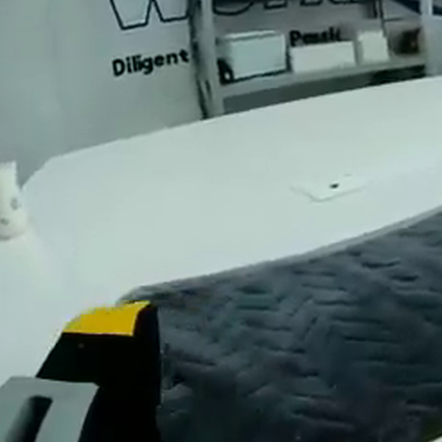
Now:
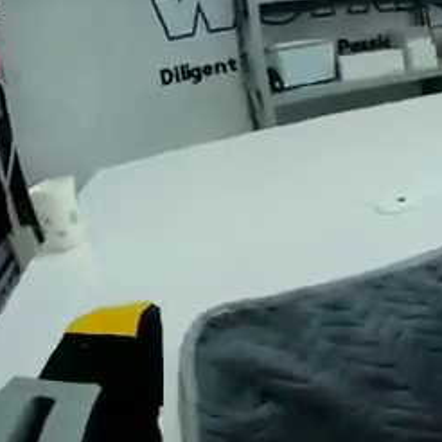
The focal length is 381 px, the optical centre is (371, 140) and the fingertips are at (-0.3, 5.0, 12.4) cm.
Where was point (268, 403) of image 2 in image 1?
[179, 385]
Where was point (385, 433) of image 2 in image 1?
[291, 421]
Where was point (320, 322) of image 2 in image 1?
[235, 306]
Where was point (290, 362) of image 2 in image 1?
[202, 345]
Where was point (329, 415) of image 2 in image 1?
[236, 400]
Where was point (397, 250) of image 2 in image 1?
[323, 236]
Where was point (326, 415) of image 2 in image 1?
[233, 400]
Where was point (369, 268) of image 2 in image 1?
[294, 253]
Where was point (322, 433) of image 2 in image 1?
[229, 419]
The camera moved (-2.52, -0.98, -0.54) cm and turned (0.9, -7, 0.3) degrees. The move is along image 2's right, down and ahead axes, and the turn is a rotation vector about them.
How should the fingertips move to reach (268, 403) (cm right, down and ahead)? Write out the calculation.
Match in image 1: (179, 385)
Lens distortion: too large to triangulate
Depth by eye ≈ 16.2 cm
Right of the camera ≈ -5.5 cm
Down from the camera ≈ 13.9 cm
From the fingertips = (right, down, depth) - fingertips = (-5.5, 13.9, 16.2) - (-0.3, 5.0, 12.4) = (-5.2, 8.9, 3.8) cm
Would closing now pinch that exact spot? no
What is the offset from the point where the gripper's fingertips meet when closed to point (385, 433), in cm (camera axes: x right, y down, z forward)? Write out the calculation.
Match in image 1: (291, 421)
Lens distortion: too large to triangulate
Depth by eye ≈ 14.1 cm
Right of the camera ≈ 0.6 cm
Down from the camera ≈ 13.9 cm
From the fingertips = (right, down, depth) - fingertips = (0.6, 13.9, 14.1) - (-0.3, 5.0, 12.4) = (0.9, 8.9, 1.7) cm
Would closing now pinch that exact spot? no
